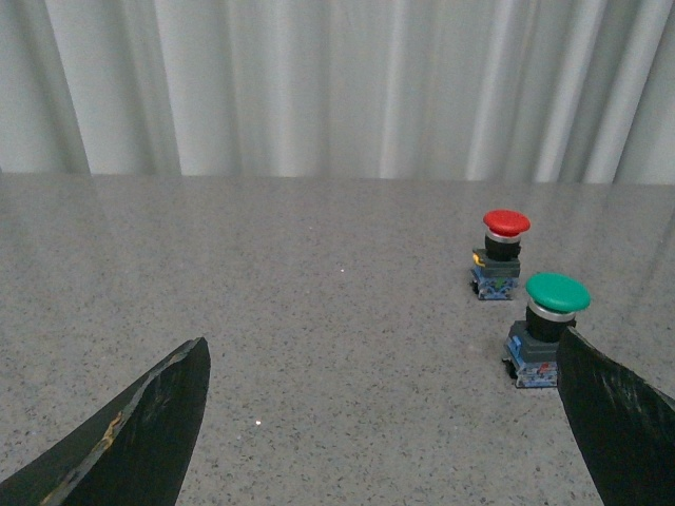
the red-capped button at pixel x=504, y=221 real width (centimetres) = 3.8
the green-capped button at pixel x=561, y=294 depth from viewpoint (centimetres) = 26.9
range to the red-capped button at pixel x=504, y=221 (centimetres) = 35.9
